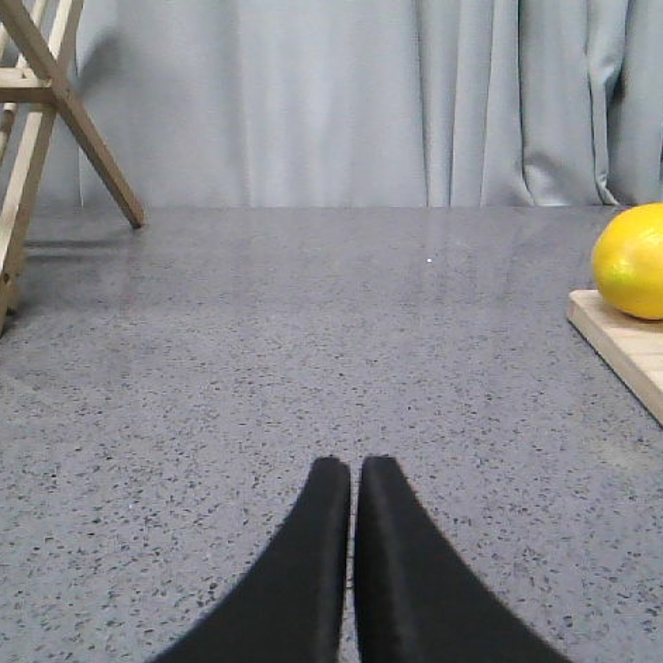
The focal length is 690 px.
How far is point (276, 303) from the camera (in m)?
0.482
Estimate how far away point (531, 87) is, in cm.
72.5
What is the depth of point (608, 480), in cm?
28.5
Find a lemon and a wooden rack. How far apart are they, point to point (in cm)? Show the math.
Lemon: pixel (660, 259), depth ≈ 36.5 cm
Wooden rack: pixel (26, 172), depth ≈ 45.7 cm
Gap across the image ≈ 38.0 cm
Depth gap = 45.7 − 36.5 = 9.2 cm
Distance = √(gap across the image² + depth gap²) = √(38.0² + 9.2²) = 39.1 cm
